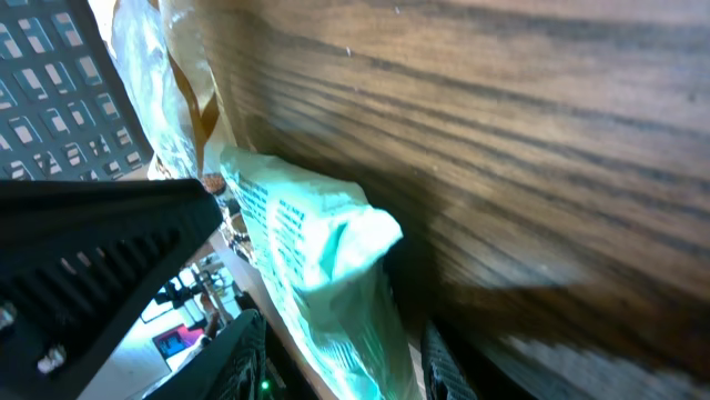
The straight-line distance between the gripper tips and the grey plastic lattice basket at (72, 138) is 40 cm.
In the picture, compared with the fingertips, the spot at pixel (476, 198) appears higher.
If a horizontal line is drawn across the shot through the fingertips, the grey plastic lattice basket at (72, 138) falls above it.
